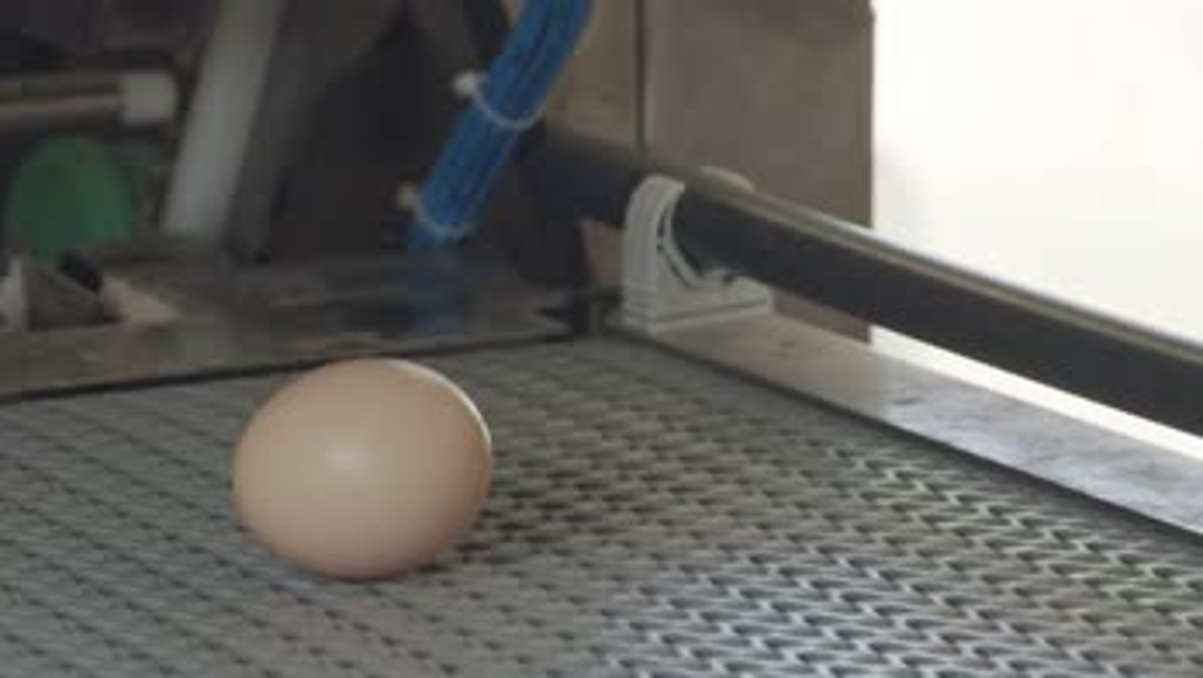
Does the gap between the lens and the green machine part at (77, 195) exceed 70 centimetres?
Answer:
yes
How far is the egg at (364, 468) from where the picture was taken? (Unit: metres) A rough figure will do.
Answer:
about 0.94 metres
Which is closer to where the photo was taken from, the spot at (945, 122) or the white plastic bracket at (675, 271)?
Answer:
the white plastic bracket at (675, 271)
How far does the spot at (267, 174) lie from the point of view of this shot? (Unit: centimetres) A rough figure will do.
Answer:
about 120 centimetres
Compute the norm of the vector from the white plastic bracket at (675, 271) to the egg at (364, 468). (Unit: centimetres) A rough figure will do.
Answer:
about 19 centimetres
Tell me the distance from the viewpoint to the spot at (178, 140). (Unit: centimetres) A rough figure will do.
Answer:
about 122 centimetres
